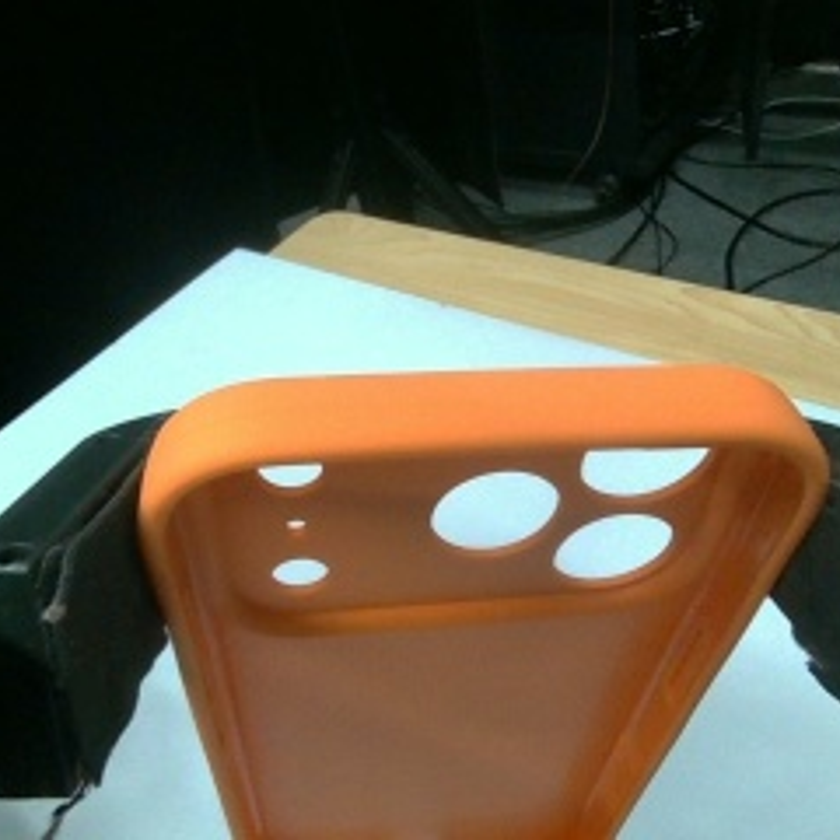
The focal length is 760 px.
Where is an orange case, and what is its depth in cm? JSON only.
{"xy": [442, 684], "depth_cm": 10.4}
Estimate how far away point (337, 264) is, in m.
0.578
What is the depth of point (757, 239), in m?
1.485
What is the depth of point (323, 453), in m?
0.070
